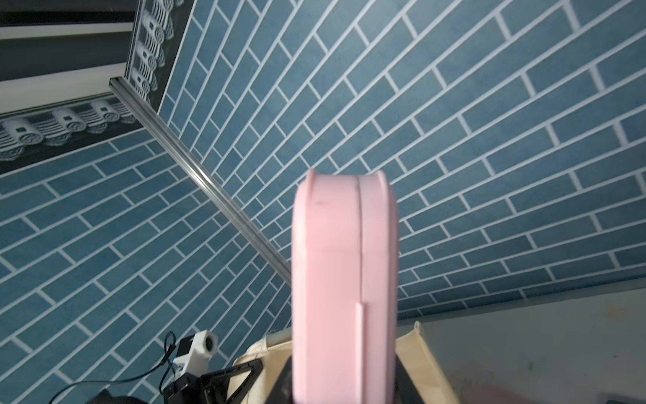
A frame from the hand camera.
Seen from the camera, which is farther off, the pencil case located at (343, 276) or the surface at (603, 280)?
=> The surface at (603, 280), I'd say.
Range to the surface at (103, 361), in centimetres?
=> About 51.0cm.
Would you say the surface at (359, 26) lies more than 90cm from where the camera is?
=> nope
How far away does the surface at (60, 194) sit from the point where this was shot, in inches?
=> Depth: 22.8in.
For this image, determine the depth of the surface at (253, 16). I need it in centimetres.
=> Maybe 49.8cm.
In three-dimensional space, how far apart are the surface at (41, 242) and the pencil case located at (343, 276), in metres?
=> I get 0.723m.
